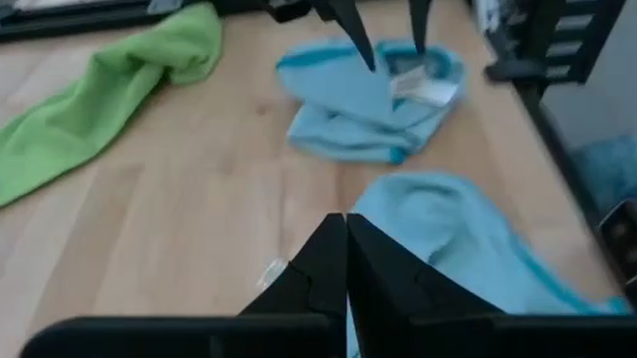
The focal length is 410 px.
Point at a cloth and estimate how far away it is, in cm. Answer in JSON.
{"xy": [56, 137], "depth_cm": 42.4}
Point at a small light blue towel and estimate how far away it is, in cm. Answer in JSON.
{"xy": [428, 208], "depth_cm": 30.6}
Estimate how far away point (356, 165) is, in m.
0.37
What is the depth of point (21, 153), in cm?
43.0
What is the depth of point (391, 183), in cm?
32.7
